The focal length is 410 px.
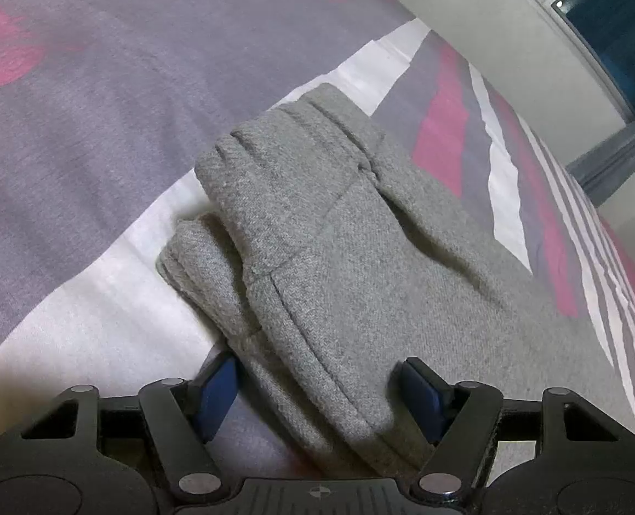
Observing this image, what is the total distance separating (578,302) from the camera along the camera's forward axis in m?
0.444

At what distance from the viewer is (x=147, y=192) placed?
159 millimetres

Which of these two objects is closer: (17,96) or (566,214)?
(17,96)

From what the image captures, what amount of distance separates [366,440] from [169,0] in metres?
0.315

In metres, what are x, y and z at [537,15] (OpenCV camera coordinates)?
(1.052, -1.182, 1.574)

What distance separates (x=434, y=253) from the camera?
0.207m

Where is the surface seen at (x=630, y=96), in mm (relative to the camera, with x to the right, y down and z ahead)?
(1641, -871, 1633)

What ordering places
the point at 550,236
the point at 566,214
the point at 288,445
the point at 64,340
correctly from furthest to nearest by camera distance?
the point at 566,214
the point at 550,236
the point at 288,445
the point at 64,340

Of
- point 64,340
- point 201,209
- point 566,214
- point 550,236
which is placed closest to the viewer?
point 64,340

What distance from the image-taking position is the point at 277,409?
0.130 m

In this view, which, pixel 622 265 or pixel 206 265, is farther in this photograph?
pixel 622 265

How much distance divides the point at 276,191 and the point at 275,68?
18.1 centimetres

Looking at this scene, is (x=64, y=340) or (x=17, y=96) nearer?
(x=64, y=340)

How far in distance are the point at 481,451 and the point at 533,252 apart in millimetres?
406

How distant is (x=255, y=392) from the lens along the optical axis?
13.9 centimetres

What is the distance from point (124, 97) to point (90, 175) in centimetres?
5.7

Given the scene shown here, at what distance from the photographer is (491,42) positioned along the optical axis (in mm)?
1720

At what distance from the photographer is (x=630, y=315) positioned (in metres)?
0.680

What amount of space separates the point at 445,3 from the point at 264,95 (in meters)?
1.909

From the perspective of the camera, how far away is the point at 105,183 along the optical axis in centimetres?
14.7

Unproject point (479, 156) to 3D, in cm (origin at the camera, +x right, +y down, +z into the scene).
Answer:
(20.0, -12.6, 48.7)

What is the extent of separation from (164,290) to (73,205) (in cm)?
4.7

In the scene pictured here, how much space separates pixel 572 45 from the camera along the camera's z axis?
5.250ft
